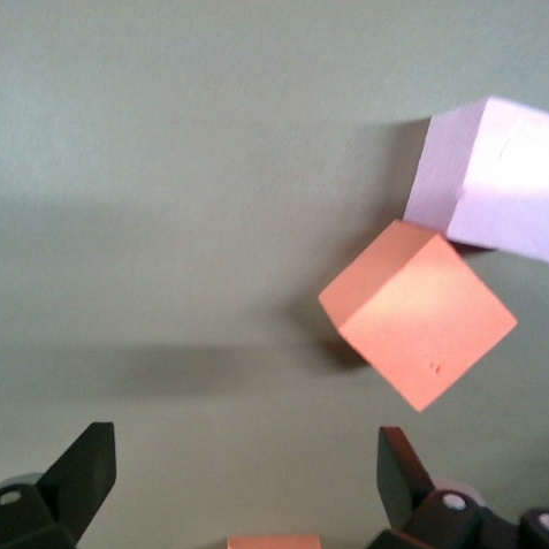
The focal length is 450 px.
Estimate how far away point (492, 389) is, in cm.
27.6
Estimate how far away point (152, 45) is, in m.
0.222
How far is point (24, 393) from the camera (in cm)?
25.8
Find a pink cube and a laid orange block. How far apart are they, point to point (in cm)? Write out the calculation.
Pink cube: at (510, 178), depth ≈ 18.9 cm
Laid orange block: at (408, 304), depth ≈ 19.8 cm
Offset in the image plane ≈ 6.8 cm
Depth offset = 19.8 − 18.9 = 0.9 cm
Distance = √(offset in the image plane² + depth offset²) = √(6.8² + 0.9²) = 6.9 cm
